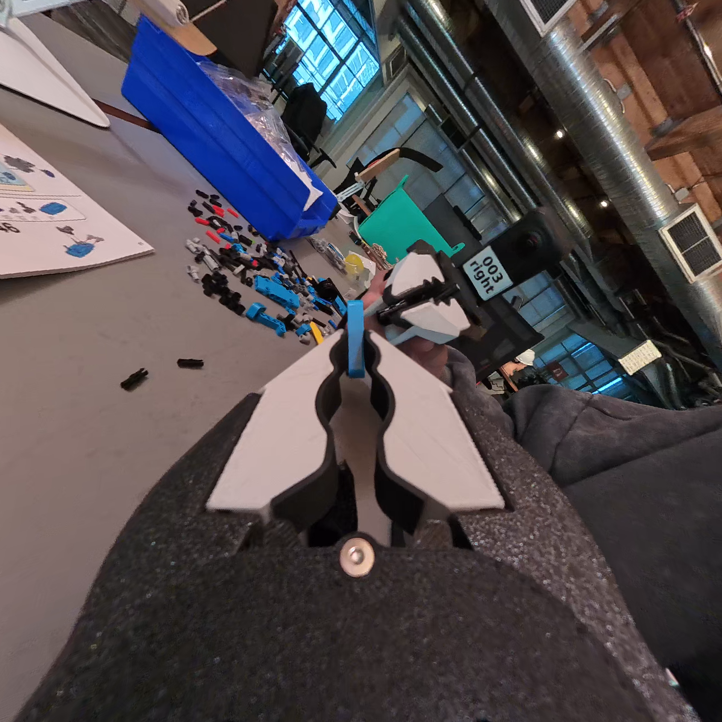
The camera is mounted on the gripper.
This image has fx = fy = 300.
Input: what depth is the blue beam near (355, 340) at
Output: 140 mm
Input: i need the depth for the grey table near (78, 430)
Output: 141 mm
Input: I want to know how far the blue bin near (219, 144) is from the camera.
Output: 417 mm
